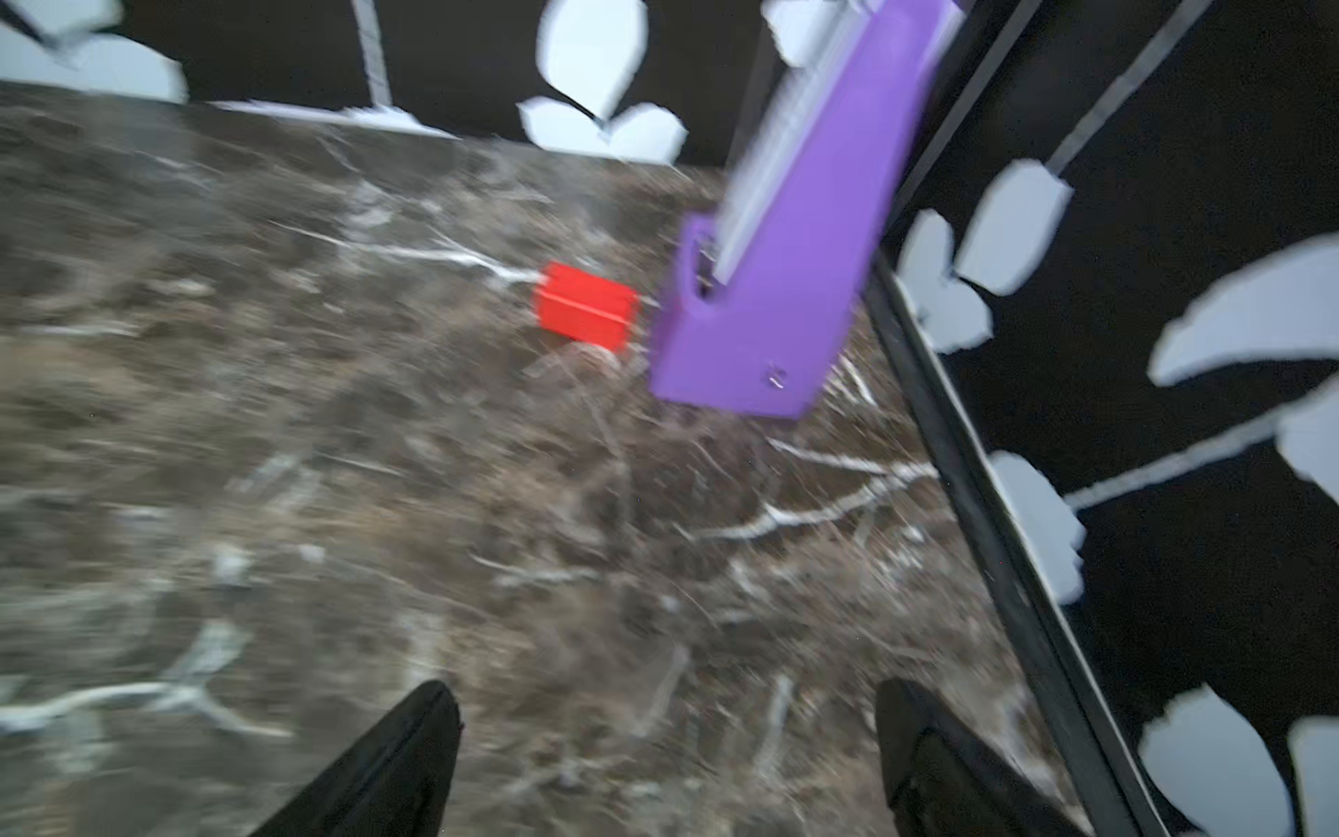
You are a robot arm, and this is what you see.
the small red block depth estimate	29 cm
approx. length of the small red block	6 cm
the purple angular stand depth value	24 cm
